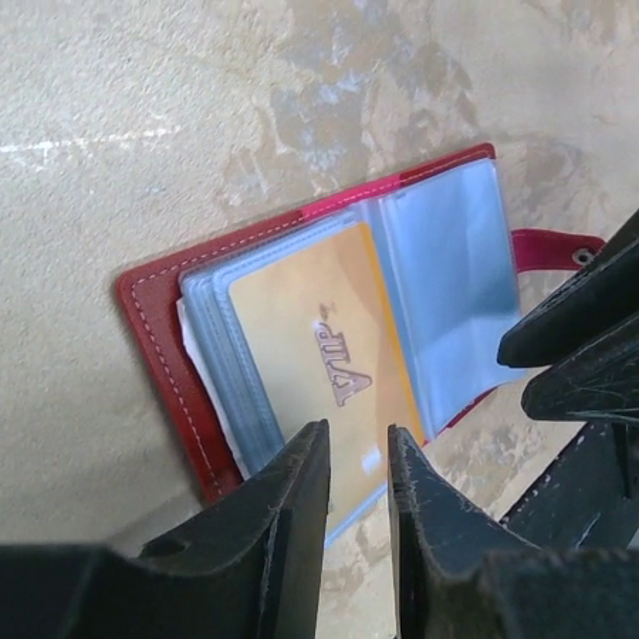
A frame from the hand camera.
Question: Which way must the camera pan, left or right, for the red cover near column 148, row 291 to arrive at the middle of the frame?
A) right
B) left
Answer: B) left

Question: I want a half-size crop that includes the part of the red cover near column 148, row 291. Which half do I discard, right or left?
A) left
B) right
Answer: B) right

